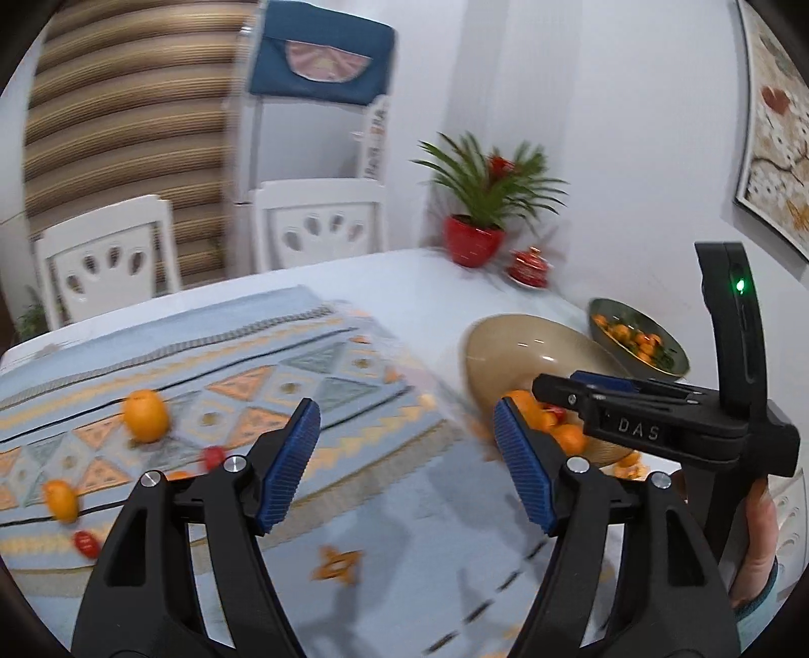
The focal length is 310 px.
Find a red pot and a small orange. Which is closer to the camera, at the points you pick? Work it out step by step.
Red pot: pixel (470, 245), depth ~ 73.6 cm
Small orange: pixel (144, 410), depth ~ 21.6 cm
Comparison: 21.6 < 73.6
Answer: small orange
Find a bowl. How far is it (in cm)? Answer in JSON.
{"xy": [611, 309], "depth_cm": 60.0}
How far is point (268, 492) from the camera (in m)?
0.07
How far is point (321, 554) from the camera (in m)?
0.20
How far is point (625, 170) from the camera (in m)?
0.53
